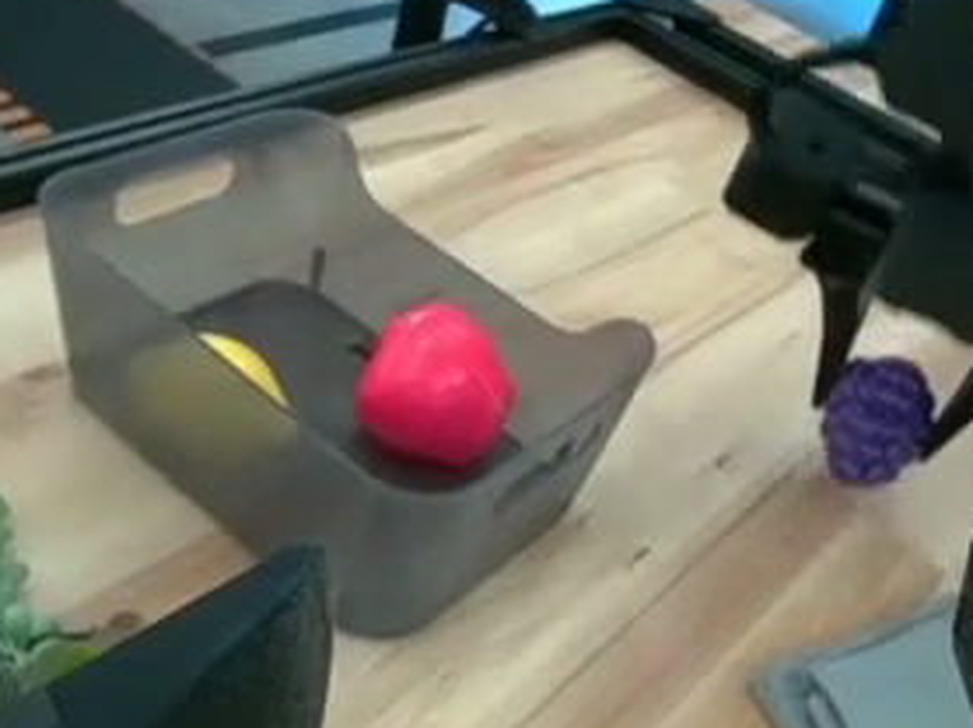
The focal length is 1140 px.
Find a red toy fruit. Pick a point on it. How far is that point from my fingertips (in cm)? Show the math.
Where the fingertips would meet: at (638, 591), depth ≈ 11.0 cm
Red toy fruit: at (439, 383), depth ≈ 41.7 cm
Forward = object depth - fingertip depth = 41.7 - 11.0 = 30.7 cm
Right of the fingertips ≈ -4.4 cm
Down from the fingertips ≈ -2.3 cm
Distance = √(forward² + right² + down²) = √(30.7² + (-4.4)² + (-2.3)²) = 31.1 cm
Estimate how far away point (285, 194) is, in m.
0.49
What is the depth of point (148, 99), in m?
2.39
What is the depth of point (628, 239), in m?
0.62
